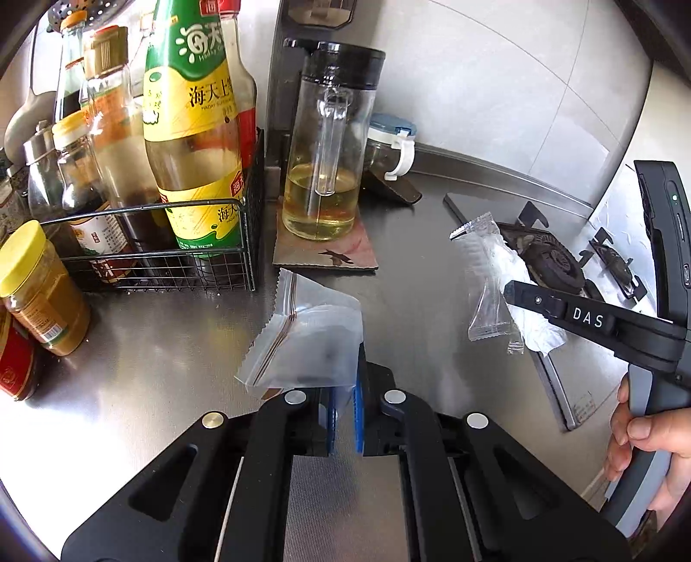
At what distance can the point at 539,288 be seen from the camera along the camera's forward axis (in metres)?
0.150

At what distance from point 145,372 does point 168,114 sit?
7.18 inches

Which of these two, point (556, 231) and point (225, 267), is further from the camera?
point (556, 231)

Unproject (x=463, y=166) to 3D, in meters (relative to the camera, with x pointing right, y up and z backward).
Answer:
(0.238, 0.227, -0.467)

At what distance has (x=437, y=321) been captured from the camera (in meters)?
0.242

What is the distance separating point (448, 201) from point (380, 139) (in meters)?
0.160

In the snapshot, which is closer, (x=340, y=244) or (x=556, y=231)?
(x=340, y=244)

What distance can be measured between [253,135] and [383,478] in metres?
0.294

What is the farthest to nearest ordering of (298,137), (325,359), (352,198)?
(352,198) > (298,137) > (325,359)

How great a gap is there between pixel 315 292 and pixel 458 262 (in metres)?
0.244

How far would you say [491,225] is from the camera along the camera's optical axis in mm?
215

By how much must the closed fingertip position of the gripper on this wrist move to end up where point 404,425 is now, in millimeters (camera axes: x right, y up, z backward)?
(16, -5, 67)

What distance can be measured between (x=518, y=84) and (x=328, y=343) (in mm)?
592

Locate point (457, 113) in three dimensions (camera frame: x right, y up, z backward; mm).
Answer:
(207, 308, -394)

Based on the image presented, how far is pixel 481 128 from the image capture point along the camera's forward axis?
42.2 centimetres

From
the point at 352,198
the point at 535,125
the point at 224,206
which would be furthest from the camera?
the point at 535,125

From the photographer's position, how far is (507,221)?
15.59 inches

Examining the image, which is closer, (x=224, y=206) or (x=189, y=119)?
(x=189, y=119)

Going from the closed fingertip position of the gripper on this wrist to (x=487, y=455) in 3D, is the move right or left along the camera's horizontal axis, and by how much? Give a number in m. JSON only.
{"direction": "right", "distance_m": 0.035}

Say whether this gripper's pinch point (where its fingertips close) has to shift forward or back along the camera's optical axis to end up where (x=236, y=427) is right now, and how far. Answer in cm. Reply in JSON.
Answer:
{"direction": "back", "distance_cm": 6.4}

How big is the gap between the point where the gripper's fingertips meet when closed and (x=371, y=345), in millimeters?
89

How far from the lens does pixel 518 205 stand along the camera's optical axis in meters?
0.479

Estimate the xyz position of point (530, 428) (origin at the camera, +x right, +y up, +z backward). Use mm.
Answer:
(171, -139, -174)

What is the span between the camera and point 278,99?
1.093ft

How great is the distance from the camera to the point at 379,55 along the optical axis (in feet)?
0.504

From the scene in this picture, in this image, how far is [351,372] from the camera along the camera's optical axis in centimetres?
10.5

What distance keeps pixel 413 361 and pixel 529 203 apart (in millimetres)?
377
